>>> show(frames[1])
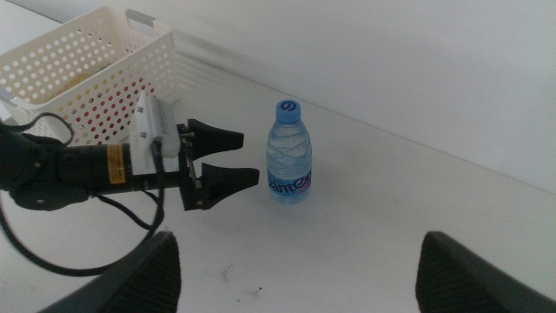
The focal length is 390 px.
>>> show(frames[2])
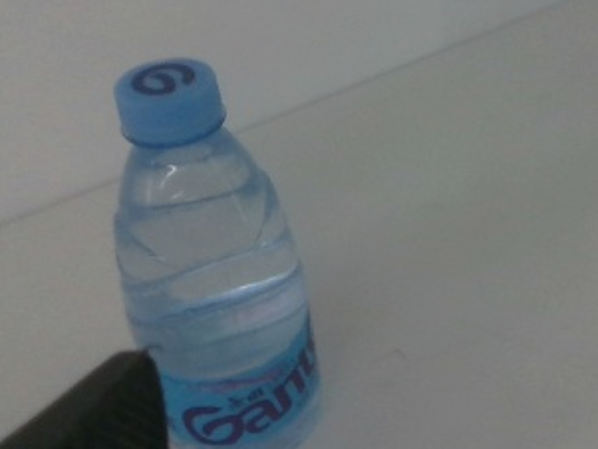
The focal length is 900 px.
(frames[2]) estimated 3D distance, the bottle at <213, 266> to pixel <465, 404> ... 0.147 metres
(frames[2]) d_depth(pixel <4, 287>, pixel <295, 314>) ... 0.164 metres
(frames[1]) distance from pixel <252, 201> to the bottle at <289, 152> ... 0.126 metres
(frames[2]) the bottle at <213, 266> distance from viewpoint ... 0.295 metres
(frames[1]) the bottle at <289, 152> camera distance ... 0.512 metres
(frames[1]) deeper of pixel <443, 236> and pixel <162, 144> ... pixel <162, 144>
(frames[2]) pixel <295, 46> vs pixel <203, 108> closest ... pixel <203, 108>
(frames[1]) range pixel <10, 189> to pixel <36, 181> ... 0.024 metres
